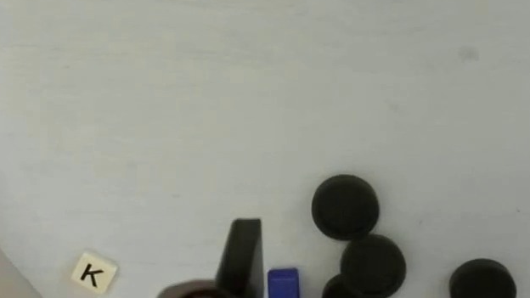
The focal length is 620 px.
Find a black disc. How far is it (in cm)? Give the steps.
Pixel: (483, 283)
Edges: (449, 289), (515, 289)
Span in the image = 515 - 449 = 66 px
Real span ~ 3.0 cm
Distance = focal length * real span / span in the image = 620 * 3.0 / 66 = 28.2 cm
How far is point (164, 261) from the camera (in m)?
0.31
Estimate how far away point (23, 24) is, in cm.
27.2
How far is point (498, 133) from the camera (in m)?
0.28
